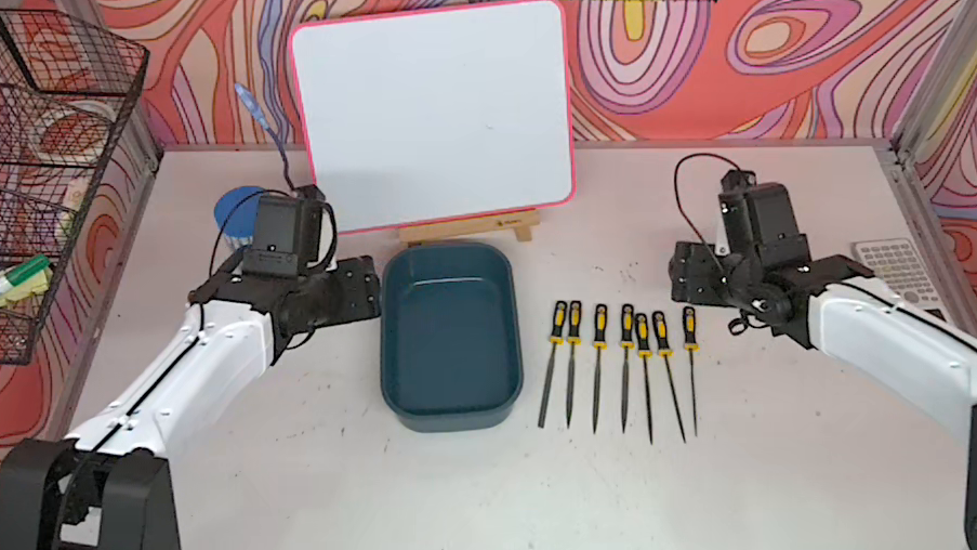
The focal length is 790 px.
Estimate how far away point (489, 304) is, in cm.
103.8
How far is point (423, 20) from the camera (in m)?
0.986
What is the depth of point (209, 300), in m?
0.626
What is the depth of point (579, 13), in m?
1.090
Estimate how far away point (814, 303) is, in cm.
64.3
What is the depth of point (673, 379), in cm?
97.4
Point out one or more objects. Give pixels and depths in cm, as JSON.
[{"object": "wooden board stand", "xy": [523, 224], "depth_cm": 108.5}]
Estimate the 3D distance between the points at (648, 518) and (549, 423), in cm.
15.1
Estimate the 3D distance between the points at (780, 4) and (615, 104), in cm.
26.9
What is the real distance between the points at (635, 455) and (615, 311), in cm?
19.3
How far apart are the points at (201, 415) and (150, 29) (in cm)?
74.4
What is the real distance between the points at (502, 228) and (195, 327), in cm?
55.0
